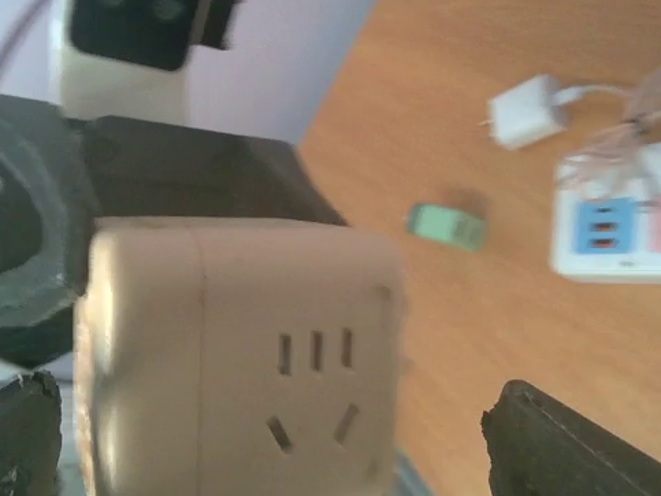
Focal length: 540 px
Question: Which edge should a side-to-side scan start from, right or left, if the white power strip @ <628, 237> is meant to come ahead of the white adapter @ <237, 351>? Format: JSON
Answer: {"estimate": "right"}

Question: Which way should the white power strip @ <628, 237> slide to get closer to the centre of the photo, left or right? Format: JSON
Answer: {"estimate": "left"}

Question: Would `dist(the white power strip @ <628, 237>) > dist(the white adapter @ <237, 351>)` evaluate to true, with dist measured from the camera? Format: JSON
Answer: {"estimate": "yes"}

